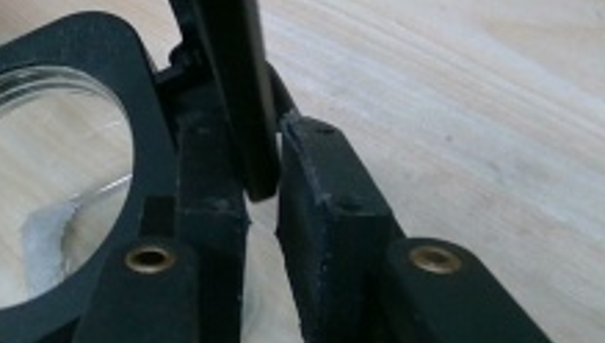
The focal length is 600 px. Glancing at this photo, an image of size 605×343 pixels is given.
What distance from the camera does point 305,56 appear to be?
8.74 inches

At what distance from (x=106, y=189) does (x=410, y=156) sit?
0.345 ft

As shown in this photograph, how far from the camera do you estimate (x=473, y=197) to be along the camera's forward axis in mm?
195

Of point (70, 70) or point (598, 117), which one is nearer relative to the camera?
point (70, 70)

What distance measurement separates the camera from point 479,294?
70 mm

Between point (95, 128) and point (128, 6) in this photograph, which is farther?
point (128, 6)

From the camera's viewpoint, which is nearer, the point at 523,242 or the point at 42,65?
the point at 42,65

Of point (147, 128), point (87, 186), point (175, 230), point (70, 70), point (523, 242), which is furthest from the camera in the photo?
point (87, 186)

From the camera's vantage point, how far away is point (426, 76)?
0.214 m

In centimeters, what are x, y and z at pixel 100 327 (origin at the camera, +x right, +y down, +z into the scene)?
(-2.0, 1.6, 5.9)

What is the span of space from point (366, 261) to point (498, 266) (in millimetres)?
120

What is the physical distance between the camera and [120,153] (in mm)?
215

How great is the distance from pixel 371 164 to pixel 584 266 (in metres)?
0.065

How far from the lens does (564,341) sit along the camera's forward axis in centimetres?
17.8

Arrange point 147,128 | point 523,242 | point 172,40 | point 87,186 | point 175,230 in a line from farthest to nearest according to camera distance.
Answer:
1. point 172,40
2. point 87,186
3. point 523,242
4. point 147,128
5. point 175,230

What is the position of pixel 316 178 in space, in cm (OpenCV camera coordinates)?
(0.2, 0.1, 8.4)

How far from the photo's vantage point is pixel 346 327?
81 millimetres

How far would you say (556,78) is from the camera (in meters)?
0.208

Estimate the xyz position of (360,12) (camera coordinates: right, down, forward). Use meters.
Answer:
(0.021, -0.060, 0.227)

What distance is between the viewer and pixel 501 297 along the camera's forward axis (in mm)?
70

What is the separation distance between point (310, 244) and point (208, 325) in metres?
0.017

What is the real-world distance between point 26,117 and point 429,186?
15.4 centimetres

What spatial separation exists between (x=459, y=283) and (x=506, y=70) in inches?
6.09
